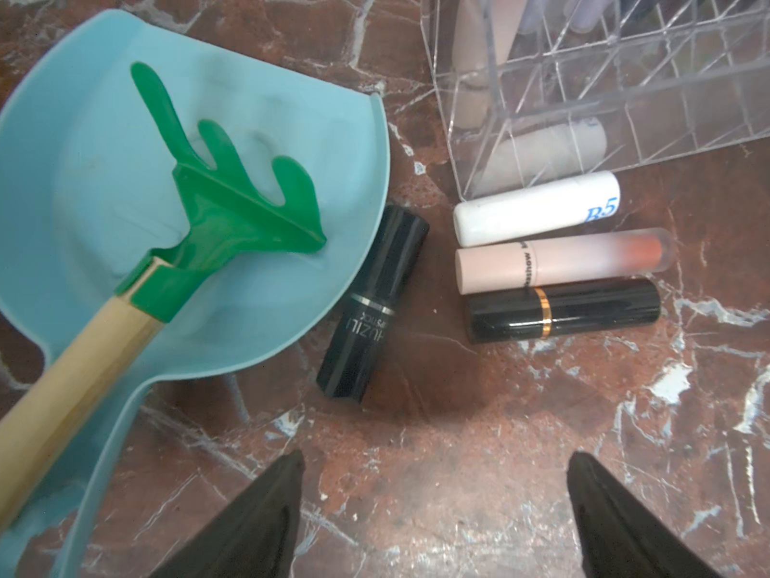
Q: I want a half-size crop that includes the gold-banded black lipstick. Which half do I discard, right or left?
A: left
Q: Assuming x increases rightward, does the pink gloss tube have a smaller x-coordinate than the image's centre pixel?
A: no
Q: If a plan requires the gold-banded black lipstick to be left of the gripper in the camera view, is that requirement met?
A: no
